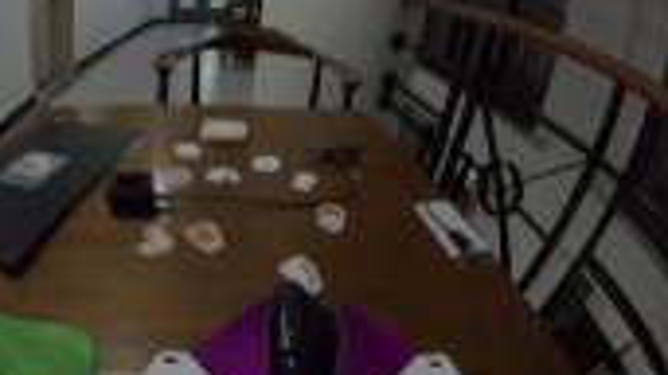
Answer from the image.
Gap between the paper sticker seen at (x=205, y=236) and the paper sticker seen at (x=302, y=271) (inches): 2.3
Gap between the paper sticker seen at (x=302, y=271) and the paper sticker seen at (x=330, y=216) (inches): 2.0
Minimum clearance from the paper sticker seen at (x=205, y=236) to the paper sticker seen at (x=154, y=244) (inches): 0.7
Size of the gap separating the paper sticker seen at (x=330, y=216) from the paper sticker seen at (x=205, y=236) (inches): 4.3
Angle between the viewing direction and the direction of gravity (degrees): 58
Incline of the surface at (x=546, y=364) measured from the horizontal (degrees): 0
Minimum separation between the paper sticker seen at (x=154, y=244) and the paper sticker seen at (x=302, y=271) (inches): 4.0
